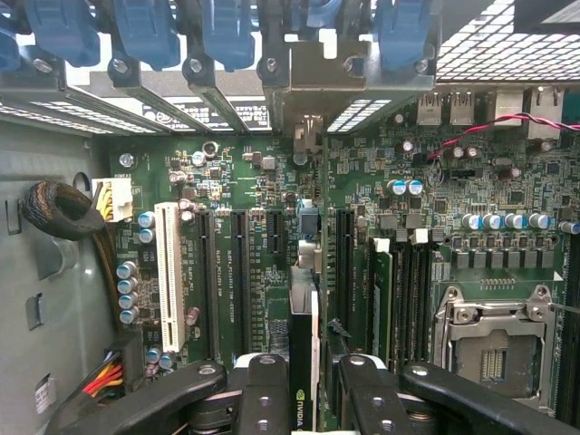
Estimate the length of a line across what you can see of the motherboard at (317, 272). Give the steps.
Physical size ~ 27.0 cm
Opposite edges: (120, 284), (568, 257)
Apparent size = sqrt((568 - 120)**2 + (284 - 257)**2) = 449 px
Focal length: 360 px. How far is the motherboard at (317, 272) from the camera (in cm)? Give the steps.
Distance = focal length * physical size / apparent size = 360 * 27.0 / 449 = 21.6 cm
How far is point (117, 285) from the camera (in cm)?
21.0
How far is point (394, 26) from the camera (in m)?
0.082
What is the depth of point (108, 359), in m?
0.192
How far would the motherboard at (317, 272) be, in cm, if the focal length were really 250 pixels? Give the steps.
Distance = focal length * physical size / apparent size = 250 * 27.0 / 449 = 15.0 cm
